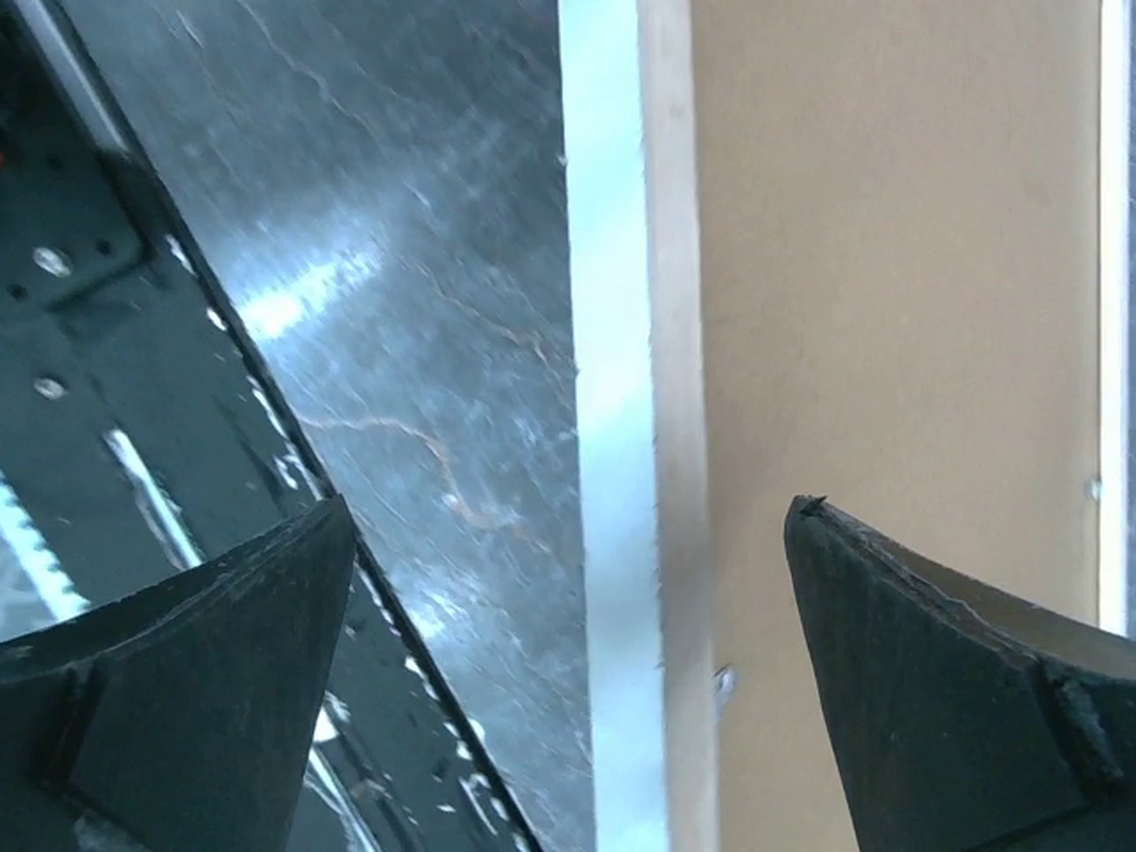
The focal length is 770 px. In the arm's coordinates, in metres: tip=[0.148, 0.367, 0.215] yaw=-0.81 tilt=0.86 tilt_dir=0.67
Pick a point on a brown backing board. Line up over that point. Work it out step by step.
Brown backing board: at (822, 274)
Spot straight below the gripper: (530, 452)
Error right in the image ≈ 0.064 m
Error up in the image ≈ 0.052 m
Image right, in the arm's axes = (cos(yaw), sin(yaw)) = (cos(-0.81), sin(-0.81)) = (0.689, -0.724)
Image up, in the arm's axes = (-sin(yaw), cos(yaw)) = (0.724, 0.689)
Move = error right · image right + error up · image up = 0.064 · (0.689, -0.724) + 0.052 · (0.724, 0.689) = (0.082, -0.011) m
New position = tip + move = (0.148, 0.367) + (0.082, -0.011) = (0.230, 0.356) m
Length of the move = √(0.082² + (-0.011)²) = 0.083 m
Lined up to begin with (within 0.02 m)? 0.083 ≥ 0.02, so no
